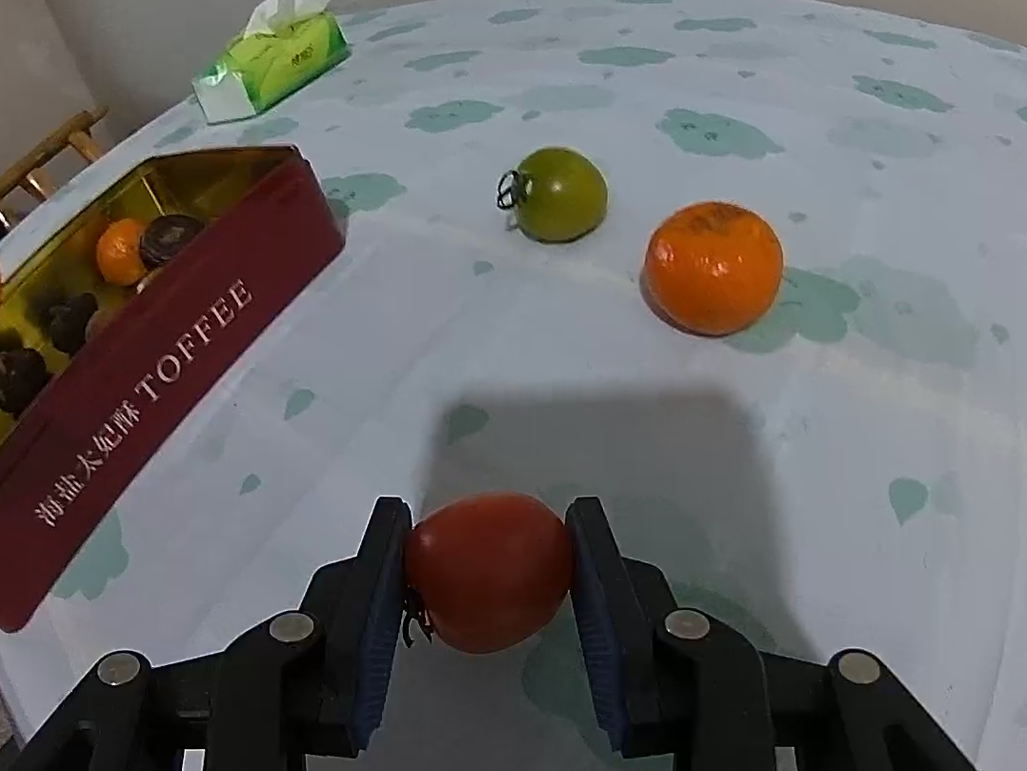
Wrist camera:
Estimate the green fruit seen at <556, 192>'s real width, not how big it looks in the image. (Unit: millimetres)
36 mm
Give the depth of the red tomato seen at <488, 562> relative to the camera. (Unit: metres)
0.102 m
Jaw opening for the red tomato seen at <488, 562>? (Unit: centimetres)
3.0 cm
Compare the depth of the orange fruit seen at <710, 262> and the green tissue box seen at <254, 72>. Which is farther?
the green tissue box
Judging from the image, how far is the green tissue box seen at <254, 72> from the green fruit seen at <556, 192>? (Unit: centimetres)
39.2 cm
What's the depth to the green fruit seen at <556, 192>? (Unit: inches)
7.9 in
